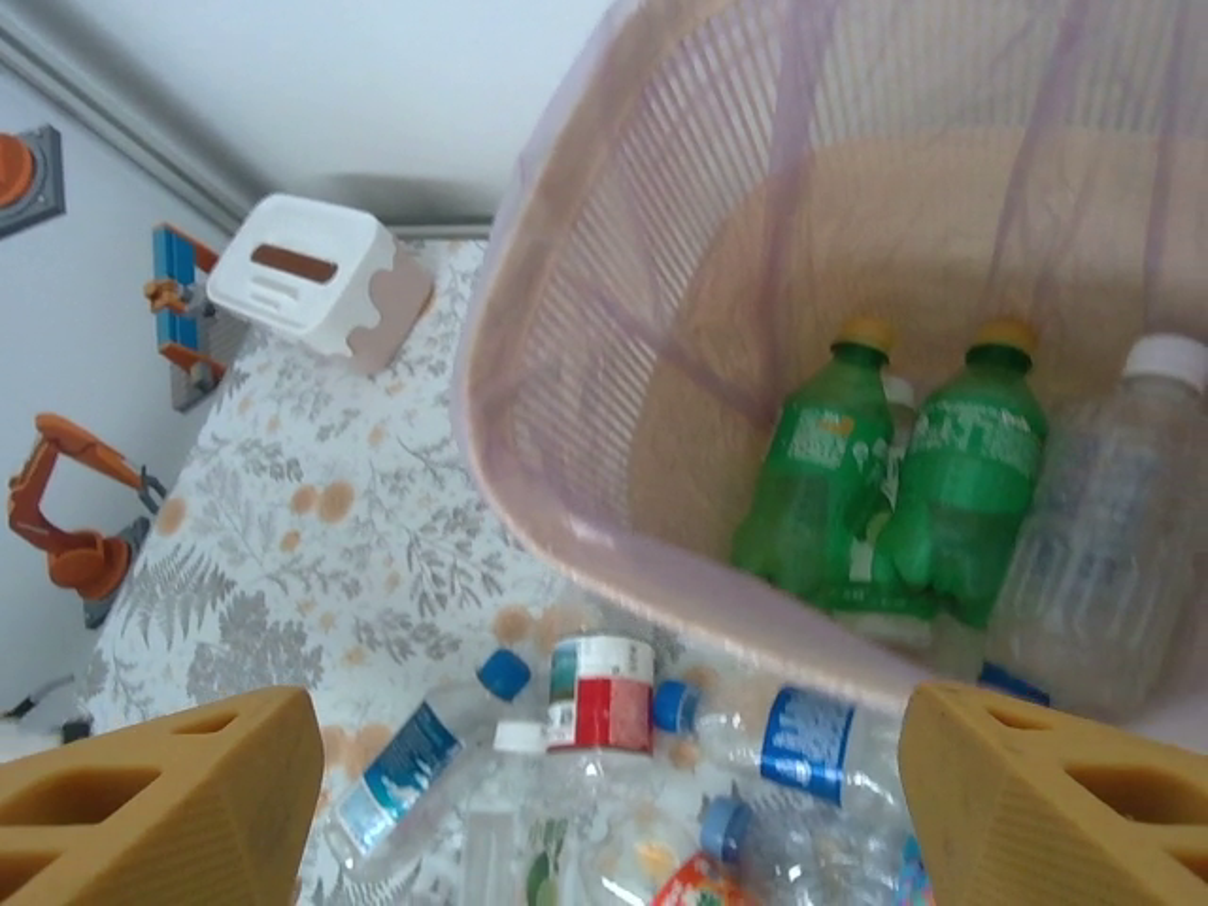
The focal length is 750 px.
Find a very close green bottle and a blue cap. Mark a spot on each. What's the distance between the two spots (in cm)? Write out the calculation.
Very close green bottle: at (816, 501), depth ≈ 37.0 cm
Blue cap: at (727, 816), depth ≈ 39.3 cm
Offset across the image ≈ 17.4 cm
Depth offset = 39.3 − 37.0 = 2.3 cm
Distance = √(offset across the image² + depth offset²) = √(17.4² + 2.3²) = 17.6 cm
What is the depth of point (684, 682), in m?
0.466
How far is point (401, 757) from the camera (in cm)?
46.1
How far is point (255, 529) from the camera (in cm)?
68.3
